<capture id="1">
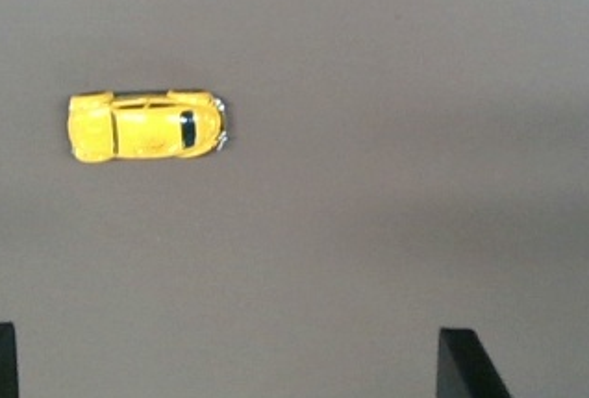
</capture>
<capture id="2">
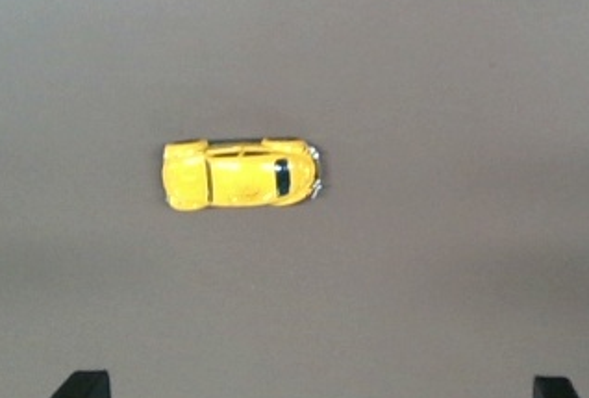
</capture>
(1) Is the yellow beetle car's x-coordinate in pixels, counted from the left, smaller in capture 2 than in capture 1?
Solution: no
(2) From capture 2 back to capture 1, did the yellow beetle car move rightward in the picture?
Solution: no
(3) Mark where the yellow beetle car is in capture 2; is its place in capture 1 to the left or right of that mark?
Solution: left
